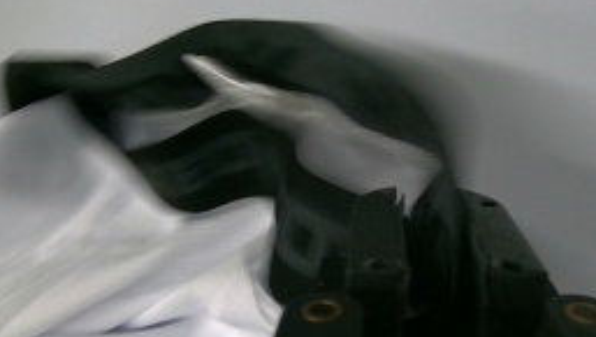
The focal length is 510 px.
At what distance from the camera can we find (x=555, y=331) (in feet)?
0.195

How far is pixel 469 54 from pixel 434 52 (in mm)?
13

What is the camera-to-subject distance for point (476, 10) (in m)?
0.170

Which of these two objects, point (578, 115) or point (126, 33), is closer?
point (578, 115)

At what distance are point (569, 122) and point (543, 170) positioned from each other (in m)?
0.017

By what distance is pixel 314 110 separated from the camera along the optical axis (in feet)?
0.546

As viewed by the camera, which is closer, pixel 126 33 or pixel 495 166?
pixel 495 166

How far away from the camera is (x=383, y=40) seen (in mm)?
189

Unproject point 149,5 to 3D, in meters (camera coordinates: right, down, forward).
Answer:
(-0.077, -0.086, 0.285)

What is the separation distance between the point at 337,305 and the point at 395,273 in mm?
10

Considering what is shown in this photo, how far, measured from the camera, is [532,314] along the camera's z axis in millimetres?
67

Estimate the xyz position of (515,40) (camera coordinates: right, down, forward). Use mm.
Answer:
(71, -42, 158)

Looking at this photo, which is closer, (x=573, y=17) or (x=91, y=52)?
(x=573, y=17)

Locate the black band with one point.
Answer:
(265, 54)

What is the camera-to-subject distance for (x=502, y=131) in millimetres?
153

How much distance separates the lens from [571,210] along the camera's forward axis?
0.439ft

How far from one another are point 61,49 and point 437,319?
31.2cm

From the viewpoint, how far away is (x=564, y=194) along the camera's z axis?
0.136 metres
